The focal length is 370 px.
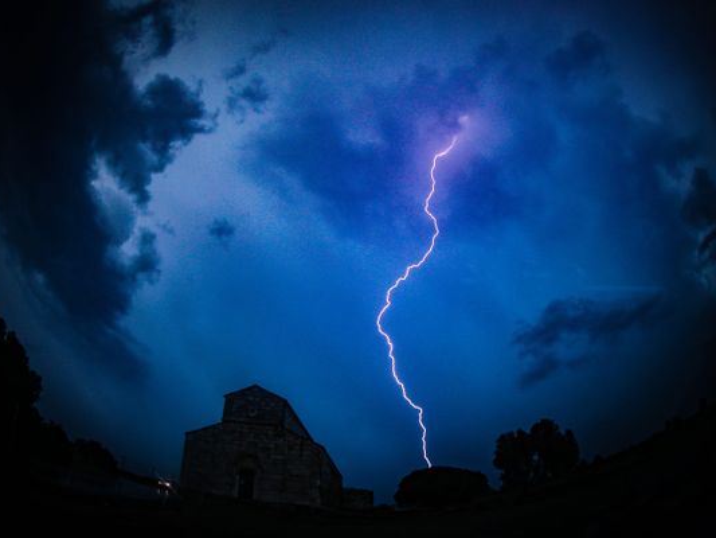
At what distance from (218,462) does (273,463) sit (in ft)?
13.7

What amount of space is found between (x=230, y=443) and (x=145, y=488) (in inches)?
536

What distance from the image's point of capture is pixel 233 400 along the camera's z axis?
3242cm

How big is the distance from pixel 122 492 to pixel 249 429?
15.4m

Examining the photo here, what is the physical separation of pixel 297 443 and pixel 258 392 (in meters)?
5.94

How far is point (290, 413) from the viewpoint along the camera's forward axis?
3633cm

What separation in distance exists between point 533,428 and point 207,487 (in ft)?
141

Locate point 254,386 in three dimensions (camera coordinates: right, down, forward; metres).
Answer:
(-9.46, 10.89, 33.54)

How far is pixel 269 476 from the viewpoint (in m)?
28.6

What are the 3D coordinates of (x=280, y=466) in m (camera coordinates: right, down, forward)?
(-6.16, 15.66, 29.02)

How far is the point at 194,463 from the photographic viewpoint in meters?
27.6

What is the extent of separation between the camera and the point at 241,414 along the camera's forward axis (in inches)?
1255

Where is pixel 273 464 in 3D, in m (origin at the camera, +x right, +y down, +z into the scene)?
(-6.68, 15.53, 28.96)

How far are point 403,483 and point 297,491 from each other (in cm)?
2958

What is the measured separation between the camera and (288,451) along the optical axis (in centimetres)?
2954

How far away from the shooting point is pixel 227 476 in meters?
27.7

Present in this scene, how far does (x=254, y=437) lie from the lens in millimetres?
29465

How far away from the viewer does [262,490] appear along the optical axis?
2815 cm

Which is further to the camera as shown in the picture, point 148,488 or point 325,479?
point 325,479
